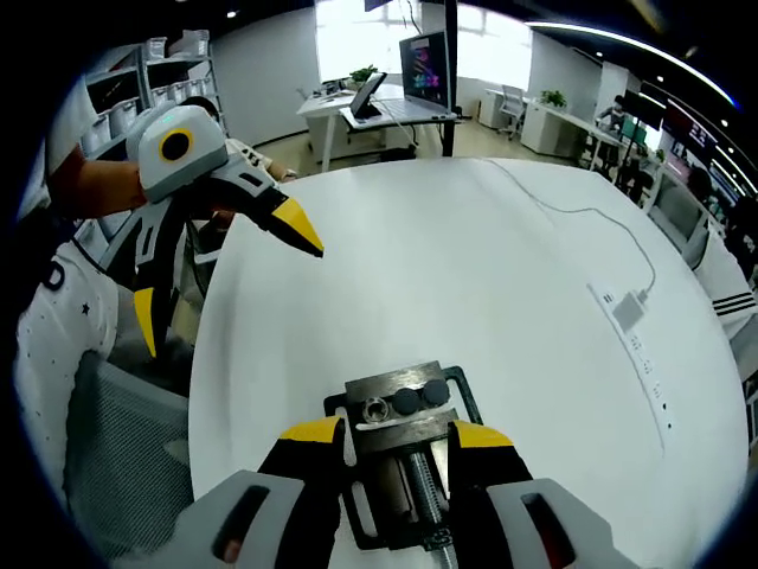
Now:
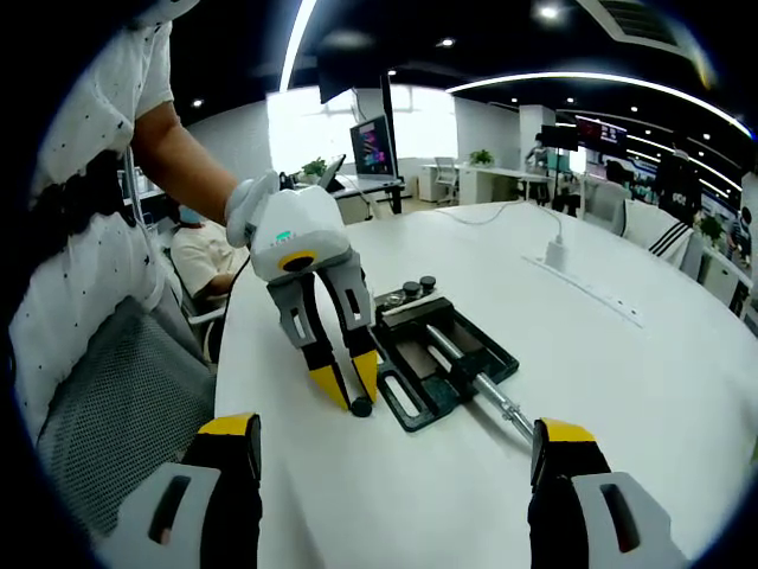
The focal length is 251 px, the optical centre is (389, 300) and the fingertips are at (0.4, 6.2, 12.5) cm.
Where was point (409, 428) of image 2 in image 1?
[361, 545]
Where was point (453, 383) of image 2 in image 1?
[418, 527]
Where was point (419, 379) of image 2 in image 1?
[388, 510]
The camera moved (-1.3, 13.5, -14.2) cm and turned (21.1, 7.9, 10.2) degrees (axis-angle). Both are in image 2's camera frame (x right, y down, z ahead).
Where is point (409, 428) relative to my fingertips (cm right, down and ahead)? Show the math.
Match in image 1: (361, 545)
Lens distortion: too large to triangulate
Depth: about 18.9 cm
Right of the camera: about 1.6 cm
Down from the camera: about 10.6 cm
Offset = (right, down, depth) - fingertips = (1.6, 10.6, 18.9) - (0.4, 6.2, 12.5) = (1.2, 4.4, 6.4) cm
Between the fingers? no
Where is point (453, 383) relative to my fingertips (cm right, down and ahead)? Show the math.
Match in image 1: (418, 527)
Lens distortion: too large to triangulate
Depth: about 20.4 cm
Right of the camera: about 5.5 cm
Down from the camera: about 7.2 cm
Offset = (right, down, depth) - fingertips = (5.5, 7.2, 20.4) - (0.4, 6.2, 12.5) = (5.1, 1.0, 7.9) cm
Between the fingers? no
